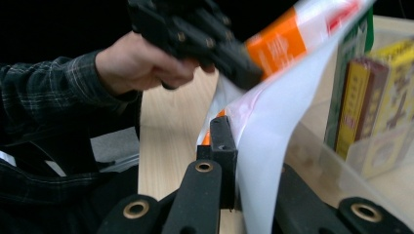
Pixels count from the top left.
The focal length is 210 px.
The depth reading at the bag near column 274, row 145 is 6.5cm.
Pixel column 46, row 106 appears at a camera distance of 30.9cm.
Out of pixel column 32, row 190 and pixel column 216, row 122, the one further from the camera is pixel column 32, row 190.
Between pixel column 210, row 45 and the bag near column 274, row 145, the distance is 11.4cm.
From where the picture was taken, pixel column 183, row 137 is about 34.0cm away.
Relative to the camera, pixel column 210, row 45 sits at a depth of 15.8cm.
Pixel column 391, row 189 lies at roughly 19.5cm from the camera.
